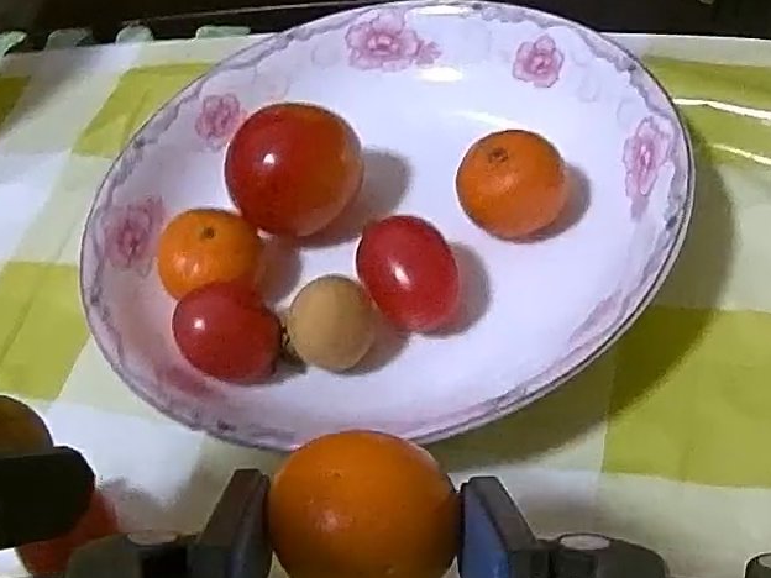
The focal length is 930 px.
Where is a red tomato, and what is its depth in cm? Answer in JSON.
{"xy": [290, 158], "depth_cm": 27.3}
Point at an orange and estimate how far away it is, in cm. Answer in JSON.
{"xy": [360, 509], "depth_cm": 13.1}
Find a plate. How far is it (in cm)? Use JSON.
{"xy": [421, 74], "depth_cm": 32.7}
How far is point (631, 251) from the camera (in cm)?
24.5
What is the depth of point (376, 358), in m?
0.260
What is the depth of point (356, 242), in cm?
29.2
